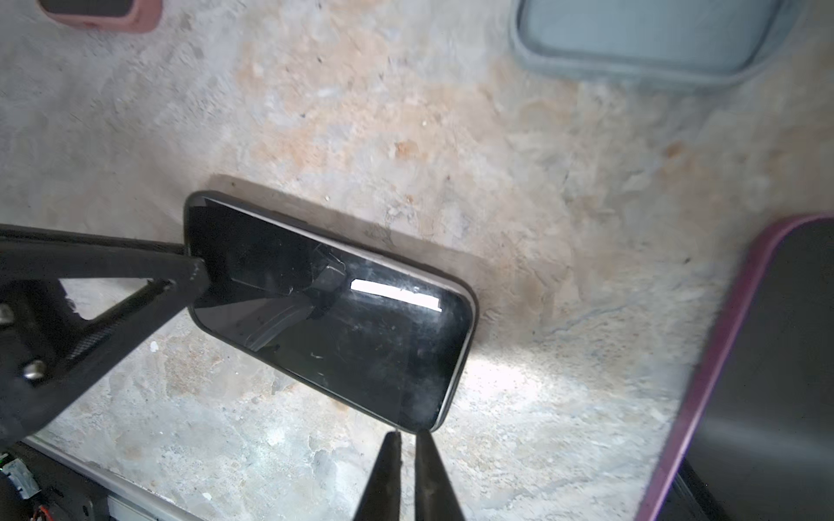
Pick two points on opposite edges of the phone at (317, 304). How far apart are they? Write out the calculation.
True size ≈ 7.4 cm
Endpoints: (291, 376), (341, 238)
Apparent size = √((341 − 291)² + (376 − 238)²) = 147 px
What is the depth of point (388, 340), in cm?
12.9
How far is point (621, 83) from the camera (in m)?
0.097
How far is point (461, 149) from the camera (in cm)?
11.5
